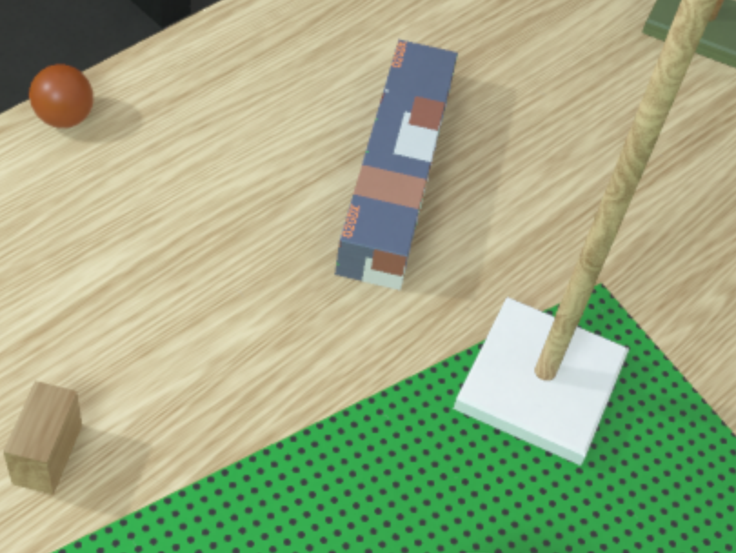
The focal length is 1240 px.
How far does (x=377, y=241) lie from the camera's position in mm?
779

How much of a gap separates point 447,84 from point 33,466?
39.2cm

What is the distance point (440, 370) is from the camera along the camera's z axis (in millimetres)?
769

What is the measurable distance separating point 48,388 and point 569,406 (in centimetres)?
30.6

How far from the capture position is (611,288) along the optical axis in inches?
32.42

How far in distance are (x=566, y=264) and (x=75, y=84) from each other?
0.349m

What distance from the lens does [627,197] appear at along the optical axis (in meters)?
0.620

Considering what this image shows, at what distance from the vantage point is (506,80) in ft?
3.060

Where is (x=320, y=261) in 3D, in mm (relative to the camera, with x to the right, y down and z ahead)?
(-31, -10, 811)

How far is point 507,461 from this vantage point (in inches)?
28.93

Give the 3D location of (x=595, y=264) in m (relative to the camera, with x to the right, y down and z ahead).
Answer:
(0.121, -0.006, 0.663)

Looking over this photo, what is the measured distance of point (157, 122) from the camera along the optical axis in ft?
2.853

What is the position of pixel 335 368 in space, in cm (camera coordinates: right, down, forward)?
(-2.0, 5.7, 76.2)

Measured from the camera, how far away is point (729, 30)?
971 mm

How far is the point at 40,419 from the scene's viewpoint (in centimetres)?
67.5
